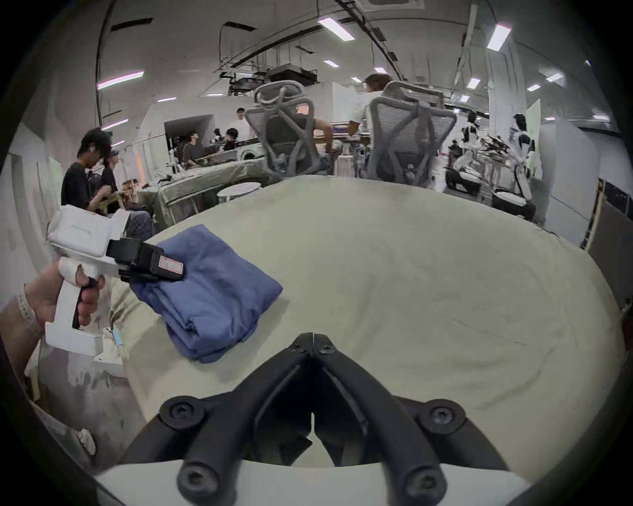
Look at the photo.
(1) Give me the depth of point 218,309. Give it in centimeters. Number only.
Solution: 21.6
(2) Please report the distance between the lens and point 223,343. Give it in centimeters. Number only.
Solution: 19.1
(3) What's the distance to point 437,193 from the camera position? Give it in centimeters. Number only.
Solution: 76.4
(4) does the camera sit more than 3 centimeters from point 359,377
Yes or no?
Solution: yes
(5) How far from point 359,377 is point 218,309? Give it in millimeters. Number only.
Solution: 211
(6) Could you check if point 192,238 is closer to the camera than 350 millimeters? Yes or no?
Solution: yes
